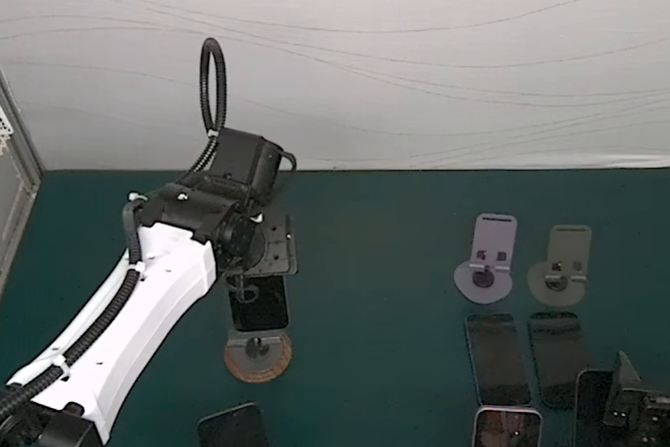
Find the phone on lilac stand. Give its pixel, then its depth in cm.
(501, 370), 99.3 cm
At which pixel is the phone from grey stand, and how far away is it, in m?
(552, 334), 1.037 m
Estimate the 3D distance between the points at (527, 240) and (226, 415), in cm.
49.6
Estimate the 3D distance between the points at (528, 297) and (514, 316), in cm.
5.3
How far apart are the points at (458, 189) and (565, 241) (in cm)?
25.5
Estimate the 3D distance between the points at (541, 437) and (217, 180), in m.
0.434
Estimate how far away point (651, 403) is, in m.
0.706
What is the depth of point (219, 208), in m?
0.610
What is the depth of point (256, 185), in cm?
68.8
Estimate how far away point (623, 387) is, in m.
0.718
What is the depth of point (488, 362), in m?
0.999
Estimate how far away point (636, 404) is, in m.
0.720
